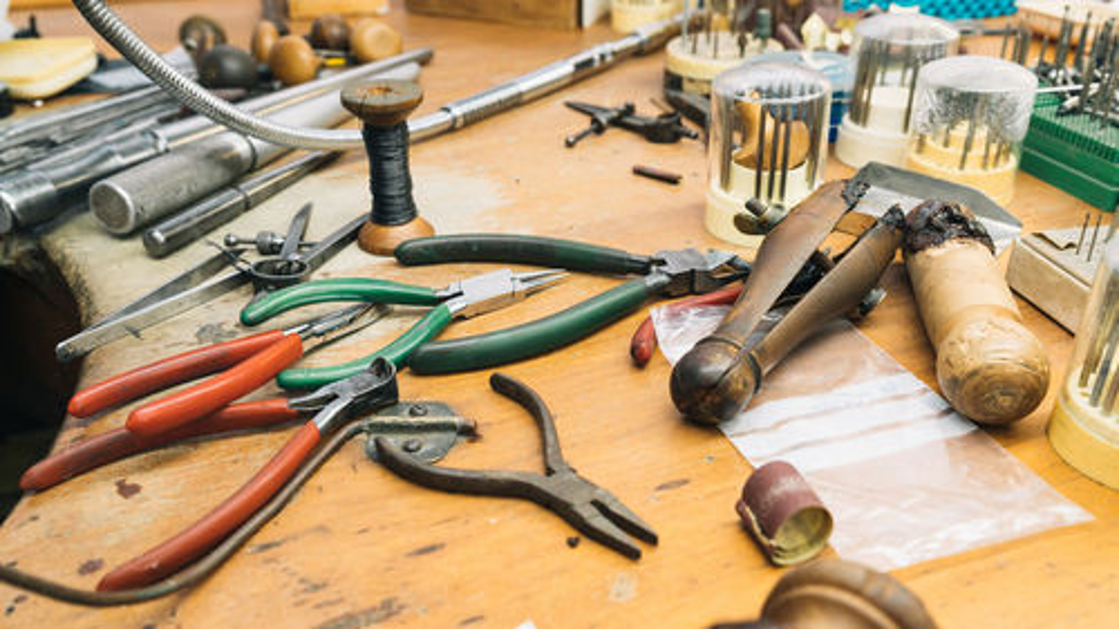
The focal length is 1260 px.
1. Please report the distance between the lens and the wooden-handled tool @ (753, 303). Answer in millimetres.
413 millimetres.
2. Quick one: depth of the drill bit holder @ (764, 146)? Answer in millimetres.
508 millimetres.
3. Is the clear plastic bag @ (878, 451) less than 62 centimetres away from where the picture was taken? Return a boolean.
True
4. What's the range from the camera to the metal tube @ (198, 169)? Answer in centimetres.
54.3 centimetres.
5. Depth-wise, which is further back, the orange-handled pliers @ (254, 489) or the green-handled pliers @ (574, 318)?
The green-handled pliers.
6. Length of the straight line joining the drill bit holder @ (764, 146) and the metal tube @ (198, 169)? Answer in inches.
9.5 inches.
